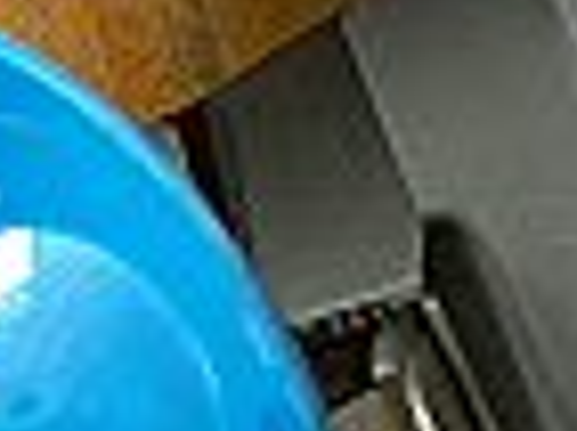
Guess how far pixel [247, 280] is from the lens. Around 11 cm.
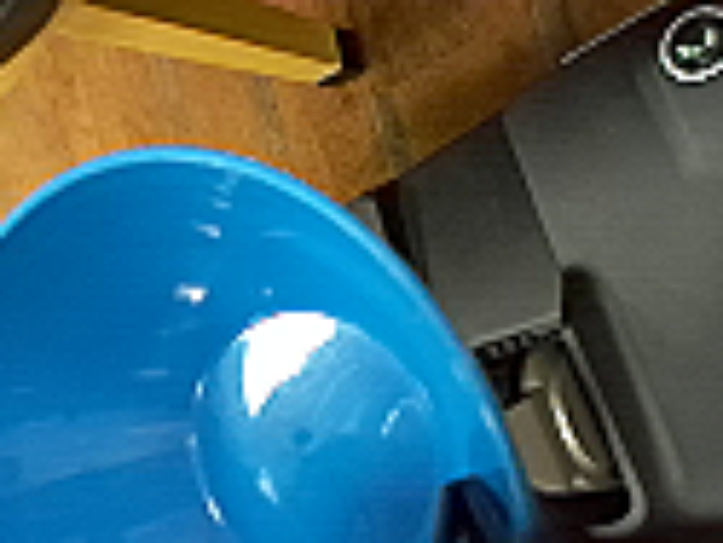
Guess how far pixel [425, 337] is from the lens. Around 13 cm.
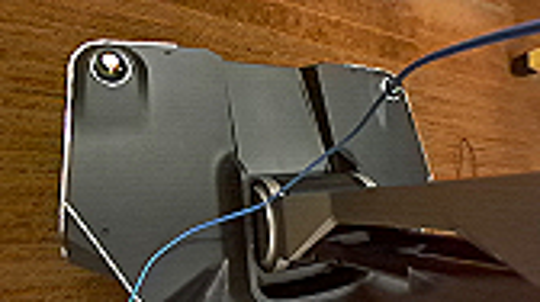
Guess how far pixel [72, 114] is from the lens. Around 40 cm.
